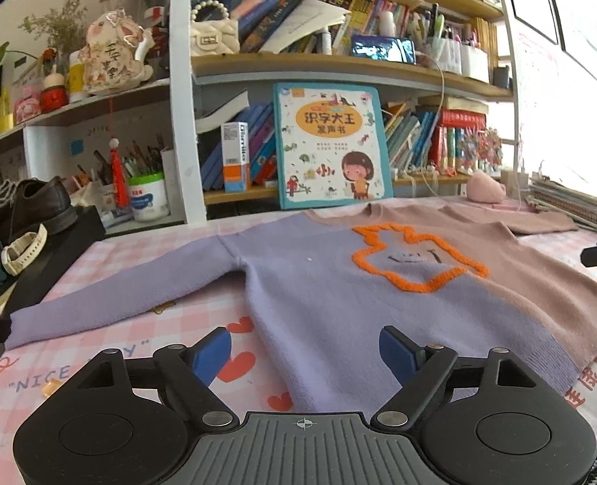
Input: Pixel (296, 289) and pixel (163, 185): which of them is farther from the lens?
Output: pixel (163, 185)
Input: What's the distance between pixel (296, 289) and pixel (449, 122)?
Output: 763 mm
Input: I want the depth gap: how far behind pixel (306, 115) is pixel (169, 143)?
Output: 129 mm
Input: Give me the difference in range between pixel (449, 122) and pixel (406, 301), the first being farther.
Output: 502 mm
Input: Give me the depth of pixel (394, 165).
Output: 736 mm
